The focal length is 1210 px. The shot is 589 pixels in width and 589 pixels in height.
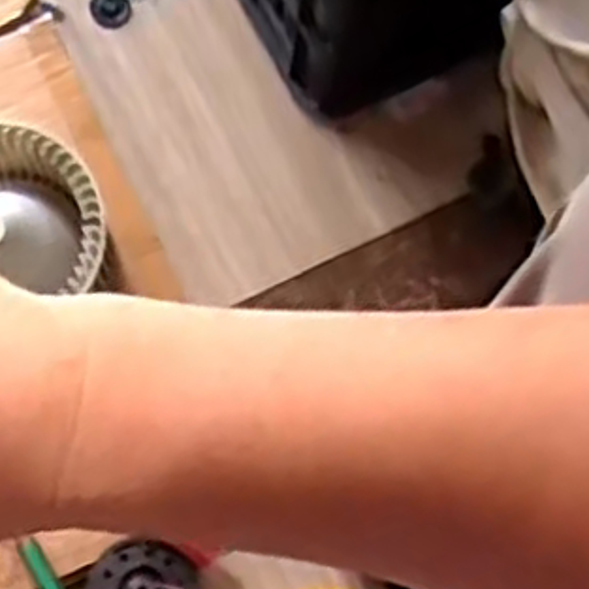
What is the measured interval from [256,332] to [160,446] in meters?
0.037

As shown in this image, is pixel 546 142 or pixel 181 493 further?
pixel 546 142

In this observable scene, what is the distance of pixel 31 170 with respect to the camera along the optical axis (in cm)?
76.8

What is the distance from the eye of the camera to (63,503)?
0.254 metres

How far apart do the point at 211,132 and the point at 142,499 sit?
2.093ft

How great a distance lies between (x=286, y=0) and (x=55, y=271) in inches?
9.37

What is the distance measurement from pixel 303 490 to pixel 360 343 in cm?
3.7

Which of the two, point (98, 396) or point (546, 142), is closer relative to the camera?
point (98, 396)

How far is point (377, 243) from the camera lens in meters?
0.857

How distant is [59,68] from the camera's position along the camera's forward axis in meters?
0.841

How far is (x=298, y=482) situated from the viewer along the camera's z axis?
0.848 feet

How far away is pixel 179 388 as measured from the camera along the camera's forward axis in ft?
0.849

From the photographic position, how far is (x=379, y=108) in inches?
35.04

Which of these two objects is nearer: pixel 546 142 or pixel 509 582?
pixel 509 582

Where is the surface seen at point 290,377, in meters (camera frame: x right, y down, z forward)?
(-0.001, 0.018, 0.263)

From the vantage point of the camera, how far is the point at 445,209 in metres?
0.881

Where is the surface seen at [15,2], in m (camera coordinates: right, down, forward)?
(-0.193, -0.202, 0.847)

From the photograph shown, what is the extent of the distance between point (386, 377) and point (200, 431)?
4.2cm

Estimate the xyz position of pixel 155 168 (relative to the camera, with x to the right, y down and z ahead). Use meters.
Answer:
(-0.099, -0.089, 0.862)

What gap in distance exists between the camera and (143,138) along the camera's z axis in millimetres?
872

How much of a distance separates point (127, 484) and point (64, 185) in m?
0.529
